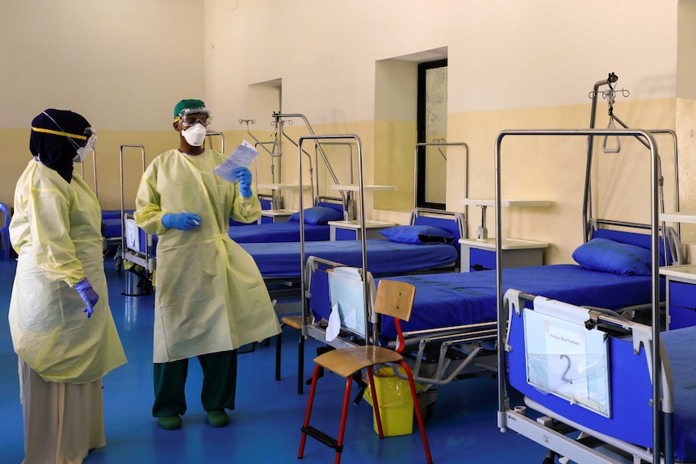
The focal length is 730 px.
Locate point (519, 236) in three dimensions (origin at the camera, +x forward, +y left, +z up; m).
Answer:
(5.27, -1.24, -0.03)

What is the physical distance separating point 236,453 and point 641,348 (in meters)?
1.84

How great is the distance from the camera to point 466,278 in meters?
4.12

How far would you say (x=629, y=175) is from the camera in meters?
4.47

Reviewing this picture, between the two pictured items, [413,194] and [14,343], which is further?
[413,194]

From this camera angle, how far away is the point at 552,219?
195 inches

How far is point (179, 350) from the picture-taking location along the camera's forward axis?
11.0ft

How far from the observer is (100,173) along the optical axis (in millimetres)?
9398

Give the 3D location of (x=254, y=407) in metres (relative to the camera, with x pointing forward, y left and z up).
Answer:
(3.68, 0.47, -0.89)

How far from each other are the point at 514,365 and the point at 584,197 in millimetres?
2447

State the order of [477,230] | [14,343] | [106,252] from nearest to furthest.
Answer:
[14,343] < [477,230] < [106,252]

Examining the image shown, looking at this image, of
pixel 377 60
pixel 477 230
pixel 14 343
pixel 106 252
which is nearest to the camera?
pixel 14 343

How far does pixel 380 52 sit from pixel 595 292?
11.1 feet

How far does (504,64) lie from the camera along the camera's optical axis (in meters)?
5.24

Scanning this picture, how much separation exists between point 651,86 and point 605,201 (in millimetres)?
773

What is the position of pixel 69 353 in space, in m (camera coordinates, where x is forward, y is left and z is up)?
(2.79, 1.07, -0.47)

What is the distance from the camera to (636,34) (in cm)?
432

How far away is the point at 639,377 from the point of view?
1908 mm

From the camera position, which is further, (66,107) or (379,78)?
(66,107)

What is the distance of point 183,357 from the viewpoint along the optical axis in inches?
132

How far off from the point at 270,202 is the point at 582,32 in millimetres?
4577

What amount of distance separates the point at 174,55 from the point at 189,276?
6.99 m

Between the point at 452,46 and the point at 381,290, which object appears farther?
the point at 452,46
